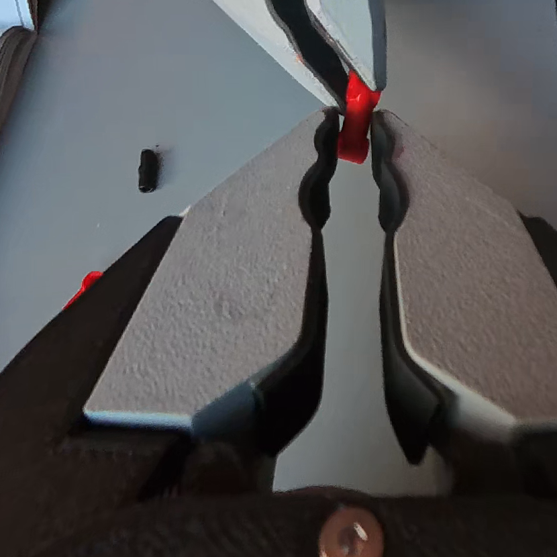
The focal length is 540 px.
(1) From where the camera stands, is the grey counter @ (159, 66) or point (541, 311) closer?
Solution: Point (541, 311).
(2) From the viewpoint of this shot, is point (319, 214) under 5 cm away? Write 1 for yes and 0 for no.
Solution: 0
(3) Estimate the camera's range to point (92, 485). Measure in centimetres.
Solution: 6.7 cm.
